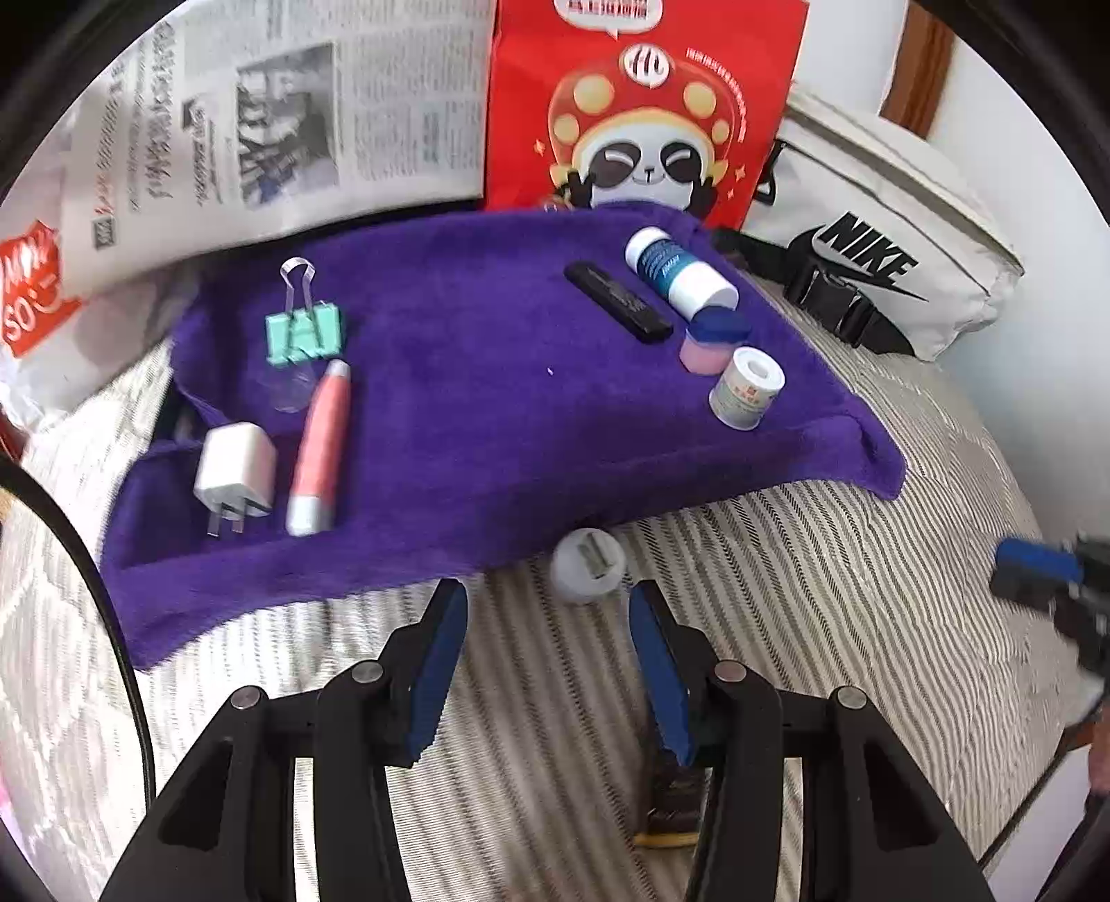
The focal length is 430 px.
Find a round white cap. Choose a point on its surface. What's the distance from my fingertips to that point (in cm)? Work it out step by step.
Where the fingertips would meet: at (547, 592), depth ≈ 13.1 cm
Round white cap: at (587, 563), depth ≈ 13.2 cm
Forward = object depth - fingertip depth = 13.2 - 13.1 = 0.1 cm
Right of the fingertips ≈ 1.3 cm
Down from the fingertips ≈ -0.9 cm
Straight-line distance = sqrt(forward^2 + right^2 + down^2) = sqrt(0.1^2 + 1.3^2 + (-0.9)^2) = 1.6 cm
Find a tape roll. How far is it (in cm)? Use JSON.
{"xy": [746, 389], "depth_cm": 17.9}
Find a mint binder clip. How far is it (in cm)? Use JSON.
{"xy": [303, 335], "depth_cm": 18.7}
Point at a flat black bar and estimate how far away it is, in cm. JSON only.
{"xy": [617, 302], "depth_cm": 22.6}
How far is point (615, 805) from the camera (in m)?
0.110
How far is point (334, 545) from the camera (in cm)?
11.3
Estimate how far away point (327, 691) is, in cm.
6.6
